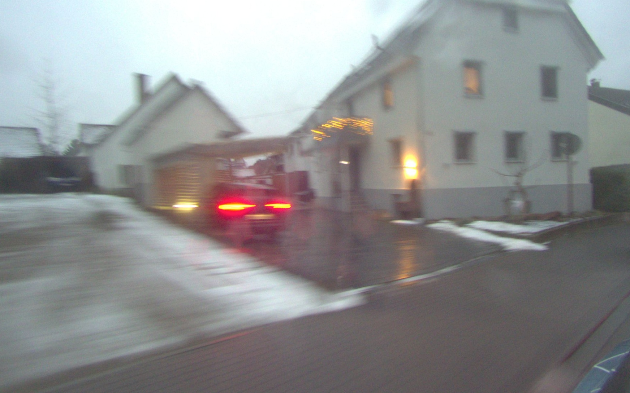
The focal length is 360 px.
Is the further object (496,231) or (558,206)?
(558,206)

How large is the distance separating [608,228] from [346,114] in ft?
34.7

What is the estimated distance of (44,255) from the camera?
653 cm

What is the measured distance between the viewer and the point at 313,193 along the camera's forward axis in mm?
25657

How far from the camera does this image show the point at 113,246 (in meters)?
7.16

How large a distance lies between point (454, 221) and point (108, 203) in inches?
497

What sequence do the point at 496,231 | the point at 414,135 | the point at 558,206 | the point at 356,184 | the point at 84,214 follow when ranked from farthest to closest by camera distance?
the point at 356,184
the point at 558,206
the point at 414,135
the point at 84,214
the point at 496,231

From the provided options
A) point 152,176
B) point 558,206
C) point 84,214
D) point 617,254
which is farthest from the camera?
point 558,206

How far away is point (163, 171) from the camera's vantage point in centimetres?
1164

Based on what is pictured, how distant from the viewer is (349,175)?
19.2 m

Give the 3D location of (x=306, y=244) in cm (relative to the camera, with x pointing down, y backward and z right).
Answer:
(119, -921, -20)

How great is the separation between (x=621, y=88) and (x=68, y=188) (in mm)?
45765

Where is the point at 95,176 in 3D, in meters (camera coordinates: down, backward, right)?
(-1.15, -21.88, -13.33)

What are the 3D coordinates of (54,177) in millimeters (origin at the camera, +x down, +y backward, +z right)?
(-1147, -22924, -16556)

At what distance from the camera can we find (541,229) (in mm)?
9729

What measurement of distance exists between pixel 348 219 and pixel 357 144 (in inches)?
209

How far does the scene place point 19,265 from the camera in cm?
602

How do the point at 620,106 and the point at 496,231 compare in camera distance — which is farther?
the point at 620,106

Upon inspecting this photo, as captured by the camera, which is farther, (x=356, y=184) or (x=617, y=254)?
(x=356, y=184)

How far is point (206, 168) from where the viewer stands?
44.0 feet

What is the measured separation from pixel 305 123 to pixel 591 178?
57.8 ft

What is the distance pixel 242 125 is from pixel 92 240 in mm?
7378

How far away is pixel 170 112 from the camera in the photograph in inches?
499
